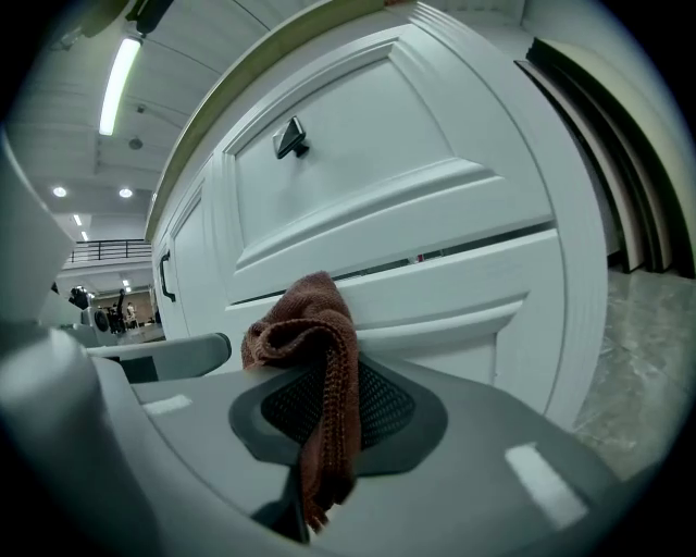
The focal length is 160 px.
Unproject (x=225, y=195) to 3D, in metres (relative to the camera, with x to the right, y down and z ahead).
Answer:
(-0.143, -0.092, 0.157)

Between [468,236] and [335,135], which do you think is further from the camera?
[335,135]

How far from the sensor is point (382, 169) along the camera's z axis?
95mm

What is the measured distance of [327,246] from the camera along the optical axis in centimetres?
11.0

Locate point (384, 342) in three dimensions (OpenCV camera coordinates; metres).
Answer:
(0.024, 0.044, 0.099)

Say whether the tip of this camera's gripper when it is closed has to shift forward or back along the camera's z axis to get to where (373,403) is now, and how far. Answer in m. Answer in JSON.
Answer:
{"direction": "back", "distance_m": 0.032}

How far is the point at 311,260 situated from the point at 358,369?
0.080 metres

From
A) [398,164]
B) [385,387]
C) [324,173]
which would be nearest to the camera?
[385,387]

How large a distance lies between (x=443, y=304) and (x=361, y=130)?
0.424ft

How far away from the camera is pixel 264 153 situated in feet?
0.439

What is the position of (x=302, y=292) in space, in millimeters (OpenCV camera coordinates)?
(-29, 12, 105)

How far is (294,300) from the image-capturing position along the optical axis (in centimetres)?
10.4

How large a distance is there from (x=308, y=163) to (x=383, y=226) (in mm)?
84

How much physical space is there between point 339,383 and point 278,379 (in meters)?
0.037

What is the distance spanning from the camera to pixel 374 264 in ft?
0.322

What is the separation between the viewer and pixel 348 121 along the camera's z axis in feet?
0.324

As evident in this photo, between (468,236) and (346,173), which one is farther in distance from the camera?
(346,173)

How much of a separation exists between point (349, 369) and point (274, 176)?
167 millimetres

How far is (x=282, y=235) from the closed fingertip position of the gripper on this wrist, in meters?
0.098

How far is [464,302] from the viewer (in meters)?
0.078

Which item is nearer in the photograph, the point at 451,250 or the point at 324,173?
the point at 451,250

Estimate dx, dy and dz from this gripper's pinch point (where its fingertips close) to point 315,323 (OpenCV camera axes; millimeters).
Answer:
(-11, -24, -15)

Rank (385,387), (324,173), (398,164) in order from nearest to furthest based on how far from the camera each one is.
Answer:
(385,387), (398,164), (324,173)

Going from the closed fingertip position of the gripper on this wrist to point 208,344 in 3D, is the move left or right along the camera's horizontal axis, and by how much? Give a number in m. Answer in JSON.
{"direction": "left", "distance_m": 0.085}

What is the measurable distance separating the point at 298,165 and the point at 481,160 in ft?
0.433

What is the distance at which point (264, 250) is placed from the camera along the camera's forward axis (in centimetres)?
13.5

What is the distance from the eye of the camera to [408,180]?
87mm
